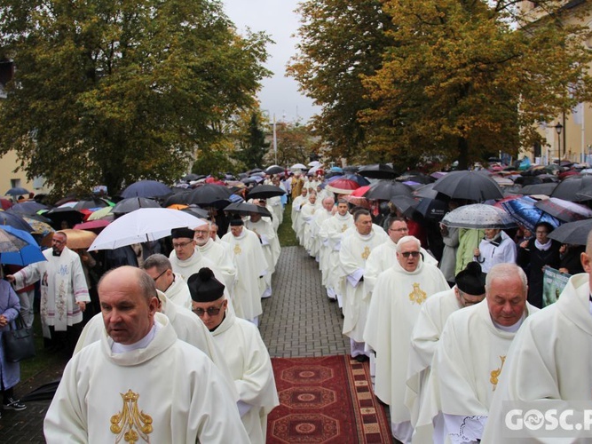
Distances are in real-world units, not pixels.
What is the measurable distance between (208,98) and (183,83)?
11.6ft

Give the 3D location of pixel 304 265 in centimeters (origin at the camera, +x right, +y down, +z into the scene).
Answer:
(25, 121, 1786)

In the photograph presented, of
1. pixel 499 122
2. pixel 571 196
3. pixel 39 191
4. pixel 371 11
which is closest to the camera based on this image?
pixel 571 196

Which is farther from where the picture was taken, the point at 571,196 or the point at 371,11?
the point at 371,11

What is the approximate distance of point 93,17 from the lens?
1806 cm

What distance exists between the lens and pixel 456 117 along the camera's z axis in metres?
16.1

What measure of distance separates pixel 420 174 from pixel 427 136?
1.05 m

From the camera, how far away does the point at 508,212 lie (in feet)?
27.1

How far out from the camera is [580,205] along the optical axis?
25.7ft

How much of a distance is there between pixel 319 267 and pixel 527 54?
281 inches

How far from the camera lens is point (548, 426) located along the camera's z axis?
2959 mm

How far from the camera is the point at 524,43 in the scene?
15316mm

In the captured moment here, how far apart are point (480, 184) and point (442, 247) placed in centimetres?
183

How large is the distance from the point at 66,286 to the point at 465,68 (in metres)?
10.2

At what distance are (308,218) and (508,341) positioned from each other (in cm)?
1405

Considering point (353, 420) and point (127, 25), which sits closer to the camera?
point (353, 420)

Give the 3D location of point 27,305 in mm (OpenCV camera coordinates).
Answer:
(-3806, 1187, 8963)

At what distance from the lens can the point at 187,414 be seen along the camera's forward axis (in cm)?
326

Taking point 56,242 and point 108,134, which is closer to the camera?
point 56,242

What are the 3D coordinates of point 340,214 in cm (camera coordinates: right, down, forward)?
(92, -16, 1324)

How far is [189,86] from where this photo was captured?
19.5 metres

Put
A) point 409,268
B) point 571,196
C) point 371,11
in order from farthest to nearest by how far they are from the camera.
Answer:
point 371,11 > point 571,196 > point 409,268

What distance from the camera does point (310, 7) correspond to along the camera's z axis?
25.6 meters
